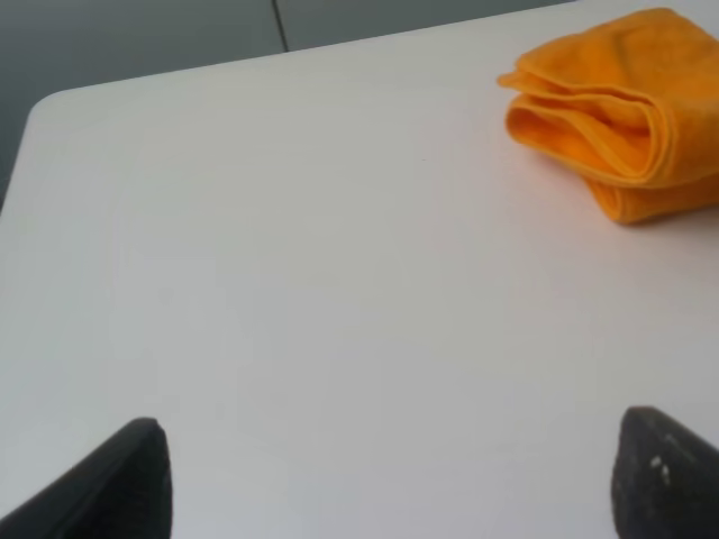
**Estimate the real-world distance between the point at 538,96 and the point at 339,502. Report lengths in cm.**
32 cm

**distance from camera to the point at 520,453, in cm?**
39 cm

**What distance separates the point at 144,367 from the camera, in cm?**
45 cm

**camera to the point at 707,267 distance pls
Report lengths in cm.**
46 cm

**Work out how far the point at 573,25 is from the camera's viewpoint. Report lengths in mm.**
646 mm

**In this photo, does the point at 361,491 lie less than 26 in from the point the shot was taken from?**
yes

